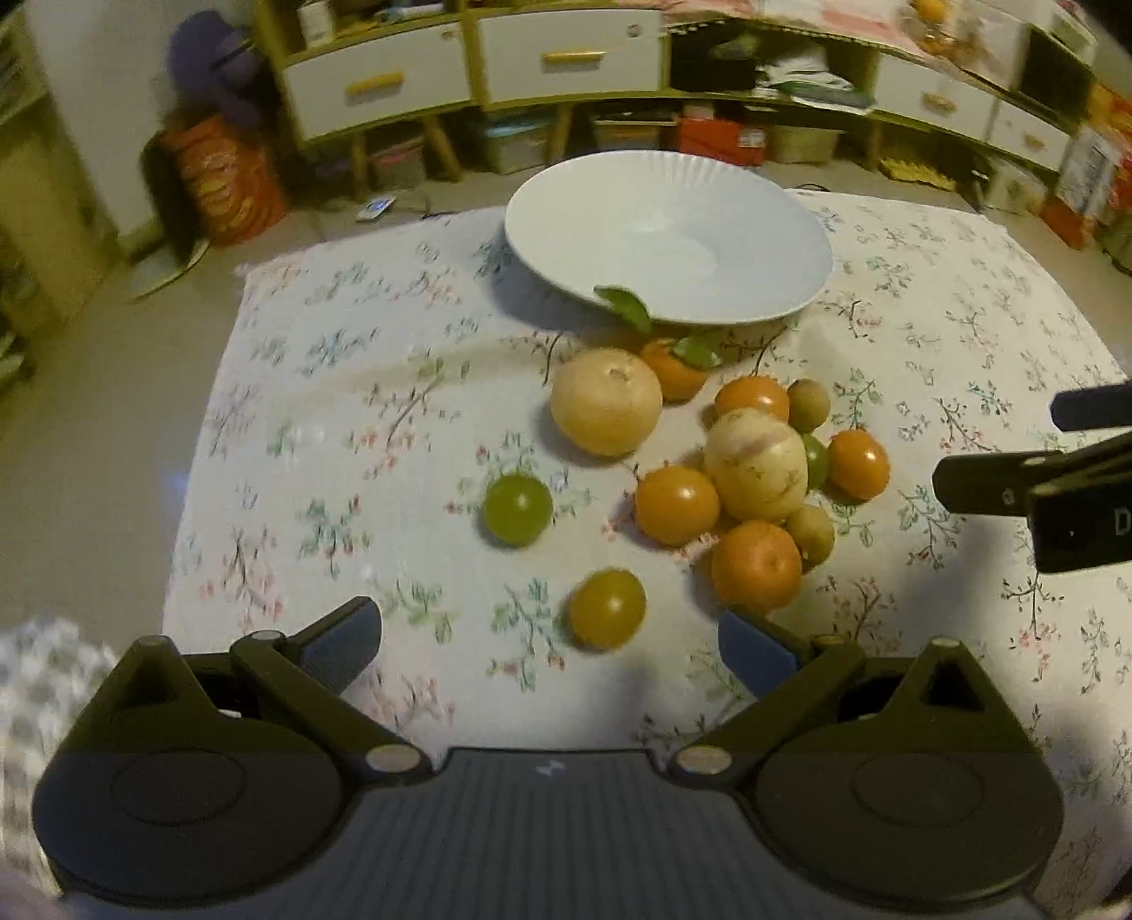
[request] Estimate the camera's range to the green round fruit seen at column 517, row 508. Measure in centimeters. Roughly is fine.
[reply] 22
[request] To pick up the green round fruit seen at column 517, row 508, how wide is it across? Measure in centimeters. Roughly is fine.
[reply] 3
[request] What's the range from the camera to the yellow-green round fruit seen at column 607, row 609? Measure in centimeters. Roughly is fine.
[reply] 20
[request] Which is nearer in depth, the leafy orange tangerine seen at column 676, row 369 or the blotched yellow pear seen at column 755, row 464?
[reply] blotched yellow pear
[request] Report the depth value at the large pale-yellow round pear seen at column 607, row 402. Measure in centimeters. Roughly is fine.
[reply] 23
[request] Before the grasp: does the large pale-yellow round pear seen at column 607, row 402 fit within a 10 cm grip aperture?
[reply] Yes
